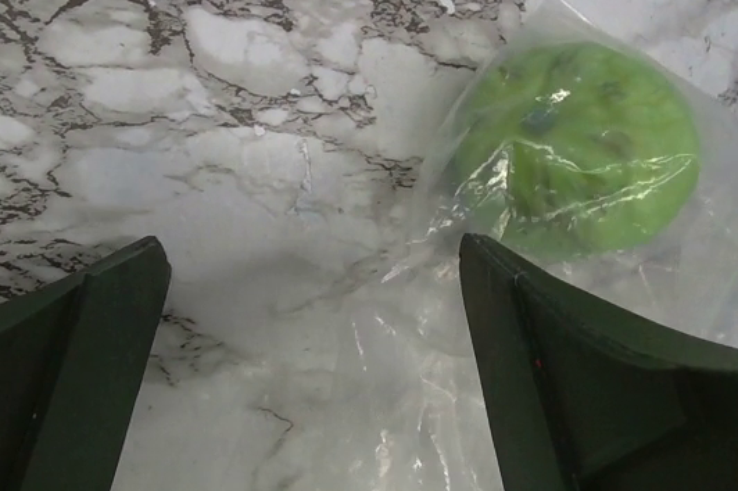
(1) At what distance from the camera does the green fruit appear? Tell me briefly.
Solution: Close to 15.3 centimeters.
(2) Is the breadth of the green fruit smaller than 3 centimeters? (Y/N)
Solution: N.
